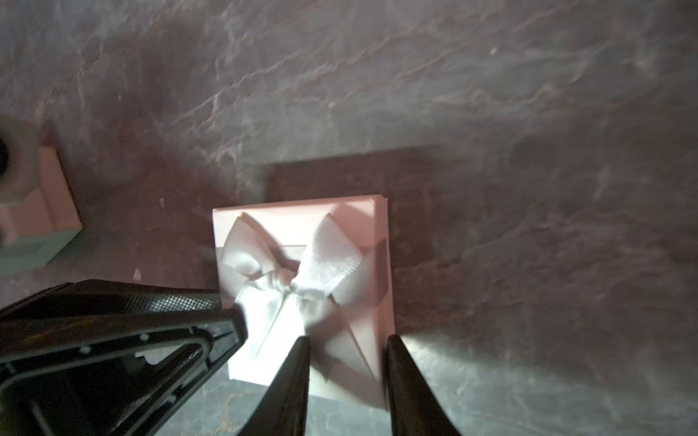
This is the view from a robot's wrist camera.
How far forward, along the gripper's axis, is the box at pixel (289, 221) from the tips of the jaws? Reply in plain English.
The remaining forward travel before the fingers are even with the box at pixel (289, 221) is 0.021 meters.
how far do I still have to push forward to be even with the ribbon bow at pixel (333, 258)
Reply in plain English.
In the pointing direction, the distance still to close between the jaws and the ribbon bow at pixel (333, 258) is 0.009 meters.
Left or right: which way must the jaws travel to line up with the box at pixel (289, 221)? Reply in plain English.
Relative to my fingers, the box at pixel (289, 221) is on my left.
